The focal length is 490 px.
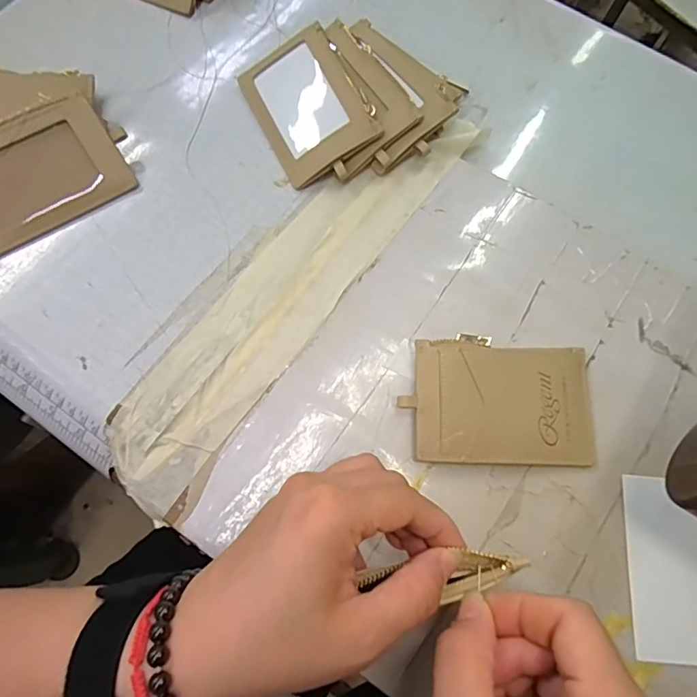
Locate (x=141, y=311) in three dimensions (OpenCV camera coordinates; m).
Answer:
(-0.137, -0.025, 0.328)

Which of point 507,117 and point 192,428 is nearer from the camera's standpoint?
point 192,428

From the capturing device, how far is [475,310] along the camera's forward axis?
33.3 cm

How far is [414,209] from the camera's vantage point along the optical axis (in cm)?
35.7

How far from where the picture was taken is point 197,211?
35.5cm

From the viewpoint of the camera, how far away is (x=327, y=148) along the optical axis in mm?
352

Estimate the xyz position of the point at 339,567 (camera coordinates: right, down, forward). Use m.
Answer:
(-0.003, 0.086, 0.194)

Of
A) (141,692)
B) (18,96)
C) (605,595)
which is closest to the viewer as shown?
(141,692)

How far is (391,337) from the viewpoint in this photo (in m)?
0.327

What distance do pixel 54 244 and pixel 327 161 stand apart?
7.83 inches

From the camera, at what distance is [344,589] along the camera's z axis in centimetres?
19.9

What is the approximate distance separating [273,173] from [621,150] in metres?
0.271

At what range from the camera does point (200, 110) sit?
1.268 ft

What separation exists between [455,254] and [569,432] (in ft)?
0.453

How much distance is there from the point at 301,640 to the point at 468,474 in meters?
0.153

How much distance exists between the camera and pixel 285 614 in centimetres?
18.4

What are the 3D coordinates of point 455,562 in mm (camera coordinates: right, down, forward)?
(48, 97, 224)

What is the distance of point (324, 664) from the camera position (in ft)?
0.609

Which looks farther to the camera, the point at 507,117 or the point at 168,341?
the point at 507,117

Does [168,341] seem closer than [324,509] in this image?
No

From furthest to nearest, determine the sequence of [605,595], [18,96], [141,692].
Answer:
[18,96], [605,595], [141,692]

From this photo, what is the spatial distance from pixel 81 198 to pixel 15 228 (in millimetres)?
47

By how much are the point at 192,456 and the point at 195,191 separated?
19.1 centimetres
